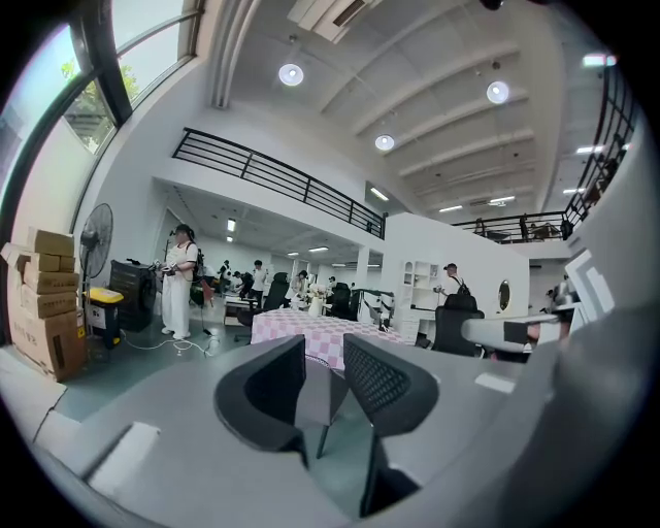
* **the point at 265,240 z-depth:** 581 centimeters
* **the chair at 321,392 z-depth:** 50 centimeters
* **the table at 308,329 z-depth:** 108 centimeters
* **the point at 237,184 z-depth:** 262 centimeters
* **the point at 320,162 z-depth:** 401 centimeters
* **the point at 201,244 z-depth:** 522 centimeters
